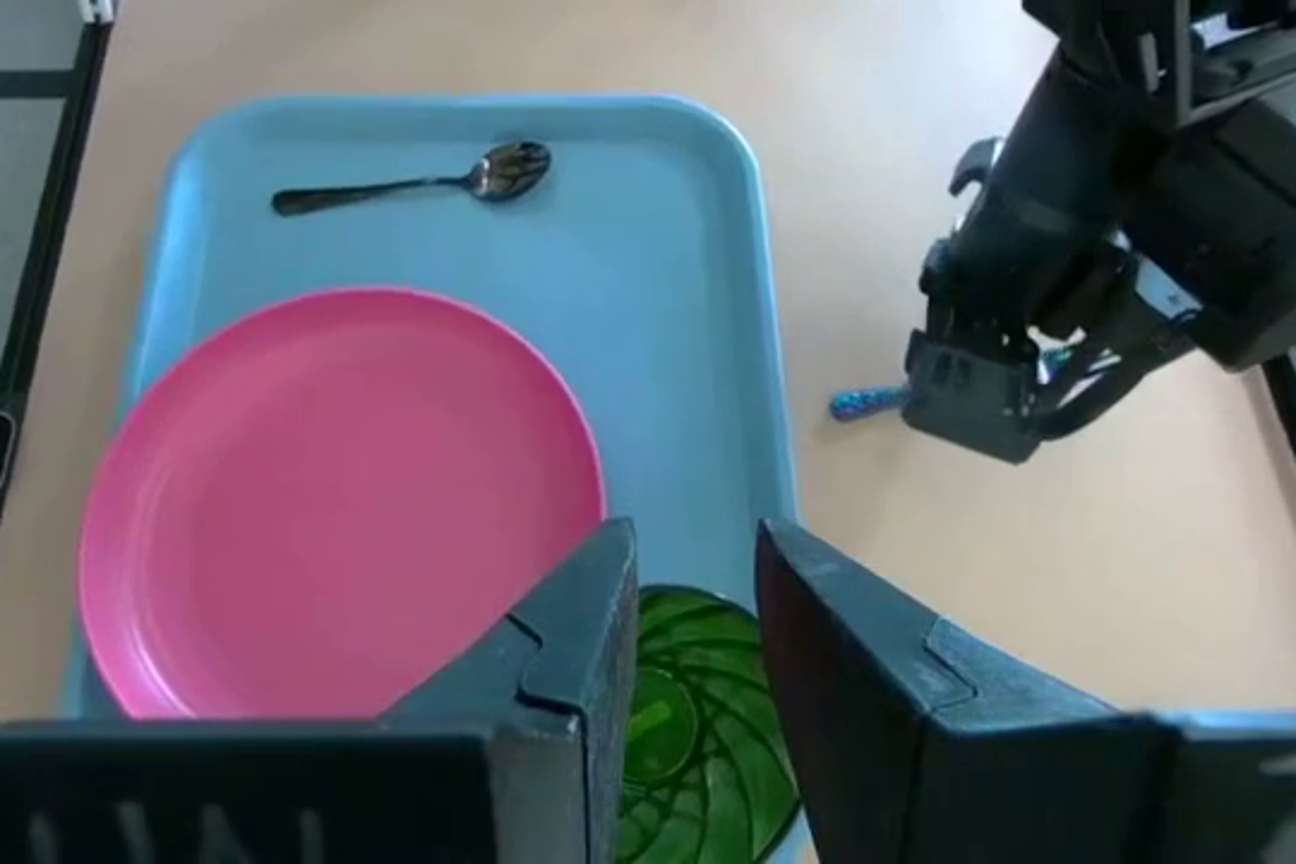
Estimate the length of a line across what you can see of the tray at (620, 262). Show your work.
Actual size ≈ 37.6 cm
Opposite edges: (169, 175), (781, 381)
Apparent size = √((781 − 169)² + (381 − 175)²) = 646 px
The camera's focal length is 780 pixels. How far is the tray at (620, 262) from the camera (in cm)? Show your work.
Distance from the camera = focal length × actual size / apparent size = 780 × 37.6 / 646 = 45.4 cm
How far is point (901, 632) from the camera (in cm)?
7.2
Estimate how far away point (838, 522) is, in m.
0.425
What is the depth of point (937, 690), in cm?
6.2
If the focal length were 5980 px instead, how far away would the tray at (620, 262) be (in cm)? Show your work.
Distance from the camera = focal length × actual size / apparent size = 5980 × 37.6 / 646 = 348.1 cm
